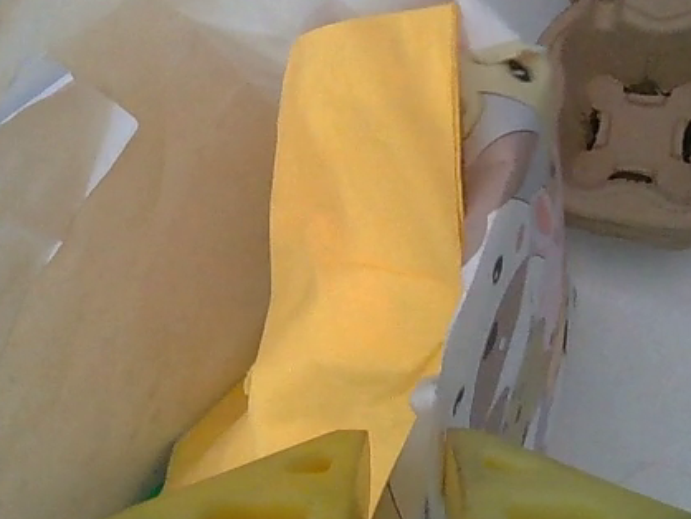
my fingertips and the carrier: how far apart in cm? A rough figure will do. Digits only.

26

